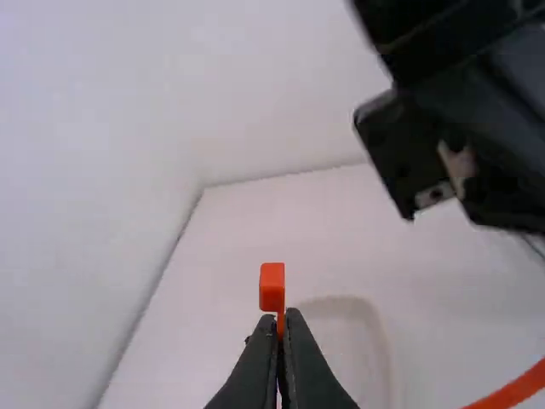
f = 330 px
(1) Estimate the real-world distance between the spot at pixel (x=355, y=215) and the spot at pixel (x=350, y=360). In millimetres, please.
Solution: Best guess: 352 millimetres.
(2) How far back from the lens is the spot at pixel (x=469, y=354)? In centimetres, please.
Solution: I'd estimate 41.7 centimetres.
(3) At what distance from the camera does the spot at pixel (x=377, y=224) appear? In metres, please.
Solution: The camera is 0.686 metres from the spot at pixel (x=377, y=224).
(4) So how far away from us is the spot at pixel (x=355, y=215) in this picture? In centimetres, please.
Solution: Its depth is about 73.0 centimetres.
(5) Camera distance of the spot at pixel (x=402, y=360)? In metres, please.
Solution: Close to 0.427 metres.
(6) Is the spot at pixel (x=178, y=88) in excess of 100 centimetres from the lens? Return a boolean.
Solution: false
